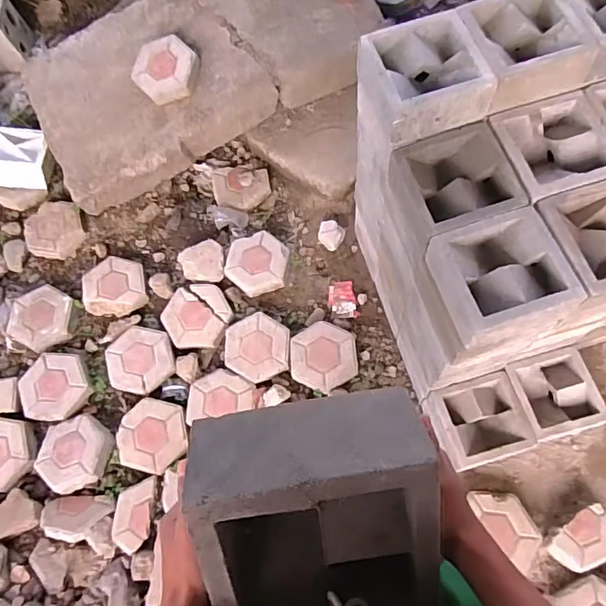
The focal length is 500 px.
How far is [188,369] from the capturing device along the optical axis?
1545mm

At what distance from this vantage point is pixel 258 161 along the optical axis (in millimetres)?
1767

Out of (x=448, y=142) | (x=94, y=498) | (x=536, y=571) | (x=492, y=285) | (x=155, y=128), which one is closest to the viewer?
(x=492, y=285)

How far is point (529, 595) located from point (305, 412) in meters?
0.231

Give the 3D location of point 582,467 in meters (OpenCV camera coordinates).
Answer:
(0.768, 0.451, 1.382)

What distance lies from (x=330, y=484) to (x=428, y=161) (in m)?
0.801

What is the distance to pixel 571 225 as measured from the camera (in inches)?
35.56

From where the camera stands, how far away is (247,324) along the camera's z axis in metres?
1.553

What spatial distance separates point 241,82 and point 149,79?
28.9 centimetres

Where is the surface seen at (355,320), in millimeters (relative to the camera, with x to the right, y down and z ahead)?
(164, 54, 1577)

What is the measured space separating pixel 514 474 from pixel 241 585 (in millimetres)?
1143

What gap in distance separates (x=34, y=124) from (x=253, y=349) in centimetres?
119.6

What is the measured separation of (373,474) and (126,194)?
1.545 m

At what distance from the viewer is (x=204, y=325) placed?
5.109 ft

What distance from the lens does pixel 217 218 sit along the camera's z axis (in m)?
1.674

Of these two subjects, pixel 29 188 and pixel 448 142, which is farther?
pixel 29 188

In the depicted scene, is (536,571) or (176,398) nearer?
(536,571)

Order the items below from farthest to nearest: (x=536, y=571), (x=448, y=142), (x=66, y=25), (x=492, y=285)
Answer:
(x=66, y=25), (x=536, y=571), (x=448, y=142), (x=492, y=285)

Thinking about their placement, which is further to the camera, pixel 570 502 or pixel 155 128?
pixel 155 128

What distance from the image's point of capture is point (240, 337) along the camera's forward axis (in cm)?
155.7

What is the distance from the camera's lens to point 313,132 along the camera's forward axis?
1633mm

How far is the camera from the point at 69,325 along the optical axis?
5.280 feet

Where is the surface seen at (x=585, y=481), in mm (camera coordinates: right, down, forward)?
(766, 485, 1368)
